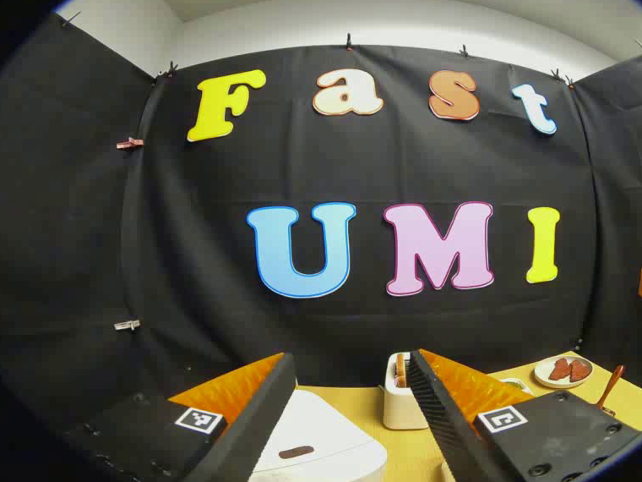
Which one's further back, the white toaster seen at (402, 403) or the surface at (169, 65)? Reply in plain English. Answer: It would be the surface at (169, 65).
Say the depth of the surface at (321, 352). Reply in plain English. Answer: Looks like 79 centimetres.
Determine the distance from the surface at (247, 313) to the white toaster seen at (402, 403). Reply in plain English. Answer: Estimated: 55 centimetres.
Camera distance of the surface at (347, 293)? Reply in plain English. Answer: I'd say 79 centimetres.
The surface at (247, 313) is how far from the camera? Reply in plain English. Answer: Around 81 centimetres.
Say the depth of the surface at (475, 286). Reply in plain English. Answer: Around 74 centimetres.
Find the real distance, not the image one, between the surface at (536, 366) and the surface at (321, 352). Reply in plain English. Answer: The distance is about 71 centimetres.
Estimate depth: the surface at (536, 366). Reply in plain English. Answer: Approximately 56 centimetres.
